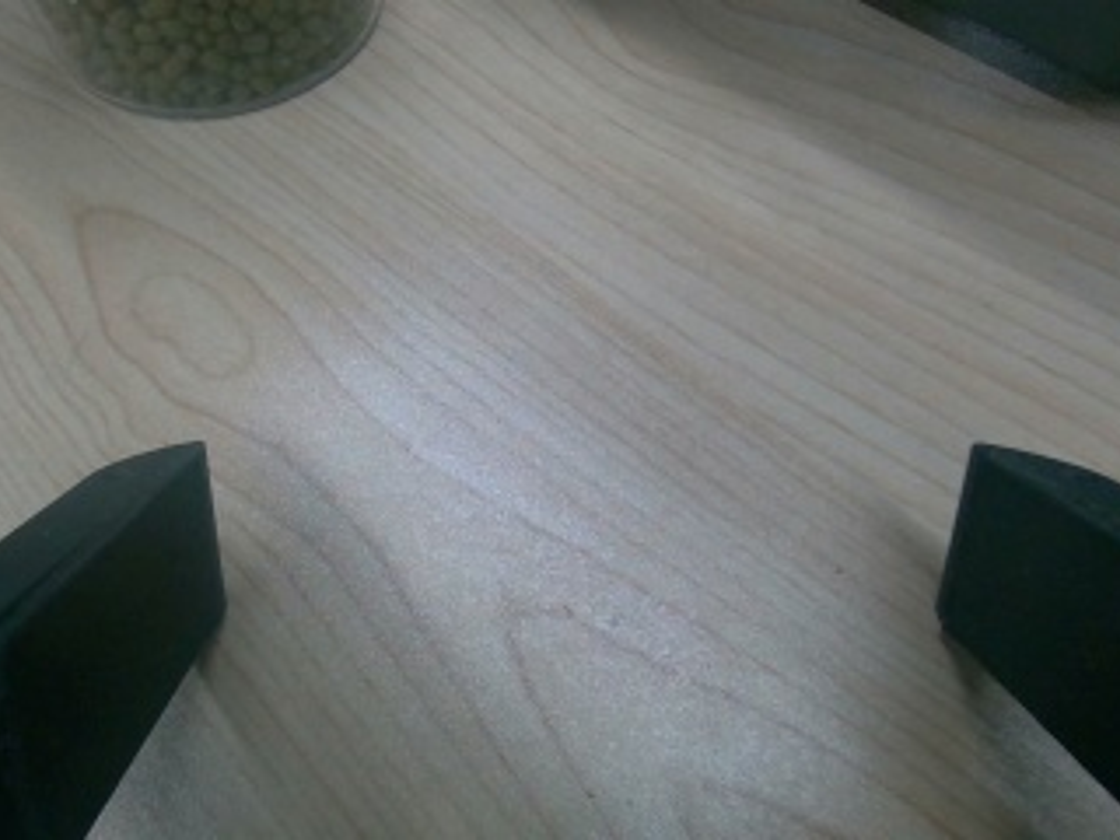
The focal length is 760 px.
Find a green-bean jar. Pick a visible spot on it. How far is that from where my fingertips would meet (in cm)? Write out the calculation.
Where the fingertips would meet: pixel (569, 464), depth: about 11.2 cm
Green-bean jar: pixel (173, 57), depth: about 10.9 cm
Forward = object depth - fingertip depth = 10.9 - 11.2 = -0.3 cm
Right of the fingertips: about -5.7 cm
Down from the fingertips: about -5.9 cm
Distance = sqrt(forward^2 + right^2 + down^2) = sqrt((-0.3)^2 + (-5.7)^2 + (-5.9)^2) = 8.2 cm
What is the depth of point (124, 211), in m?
0.109
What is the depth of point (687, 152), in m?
0.113
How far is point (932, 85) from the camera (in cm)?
12.0
